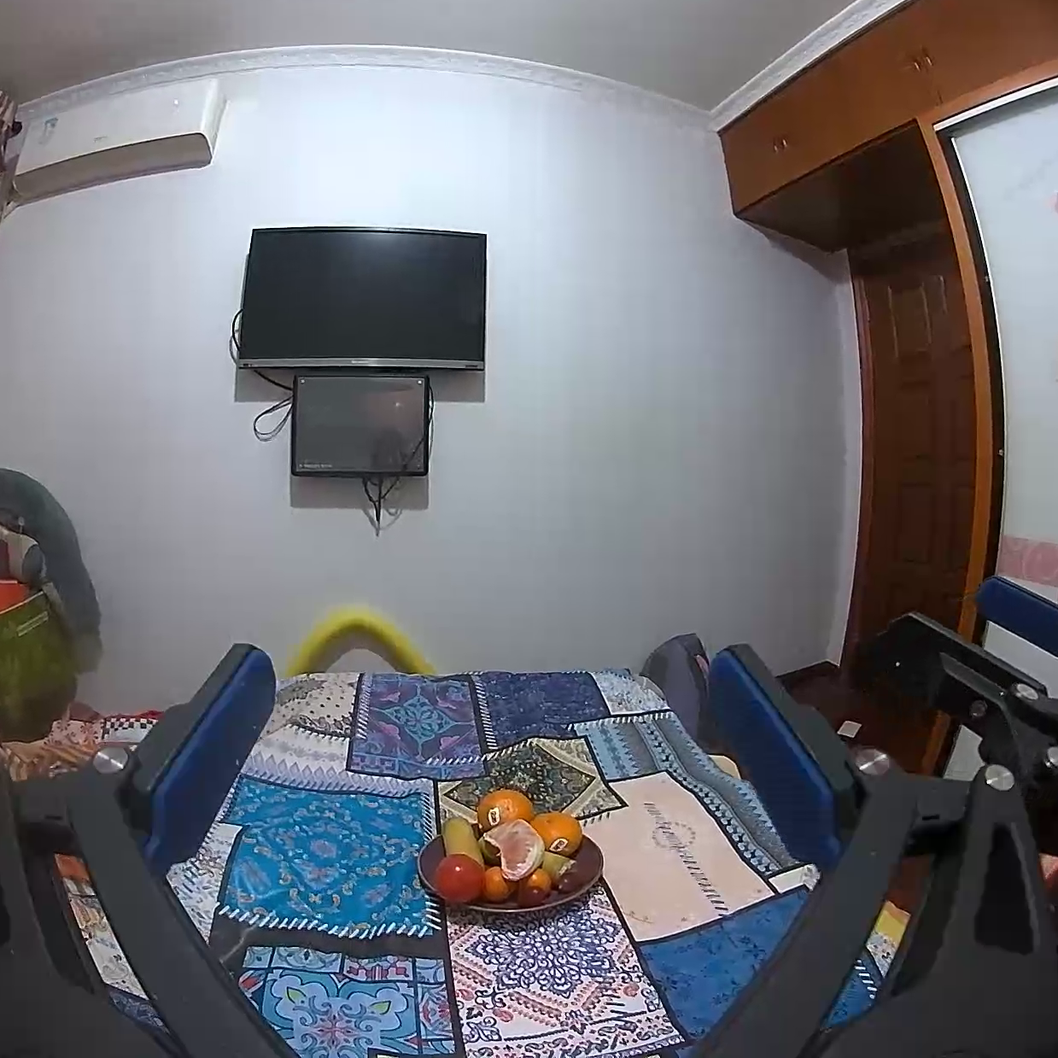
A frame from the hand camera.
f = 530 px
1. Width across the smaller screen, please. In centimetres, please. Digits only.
37.6
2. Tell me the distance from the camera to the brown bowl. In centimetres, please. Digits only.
41.0
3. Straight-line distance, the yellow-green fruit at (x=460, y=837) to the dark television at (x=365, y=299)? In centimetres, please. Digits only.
135.6
